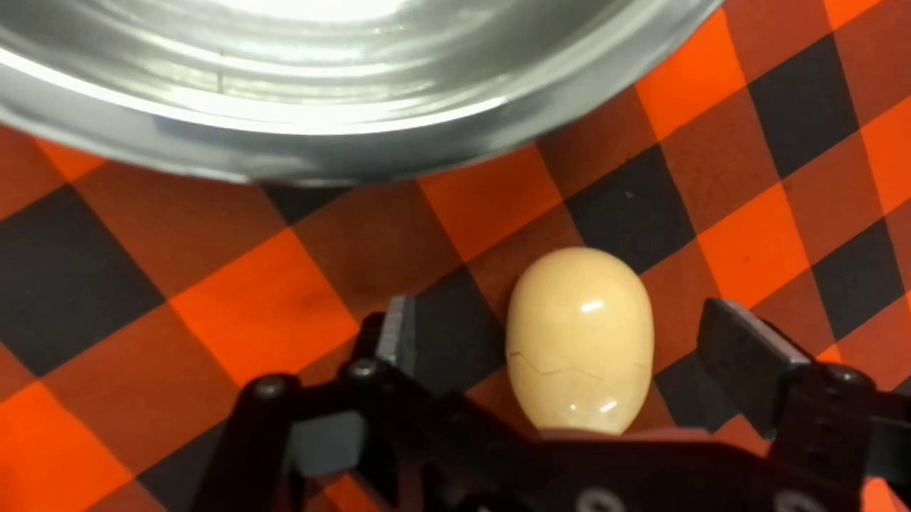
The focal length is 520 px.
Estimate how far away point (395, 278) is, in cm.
16.8
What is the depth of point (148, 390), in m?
0.155
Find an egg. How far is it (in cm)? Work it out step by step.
Pixel: (581, 340)
Edges: (505, 343), (654, 343)
Span in the image = 654 − 505 = 149 px
True span ≈ 4.3 cm
Depth = focal length × true span ÷ span in the image = 520 × 4.3 ÷ 149 = 15.0 cm
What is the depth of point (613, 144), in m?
0.178
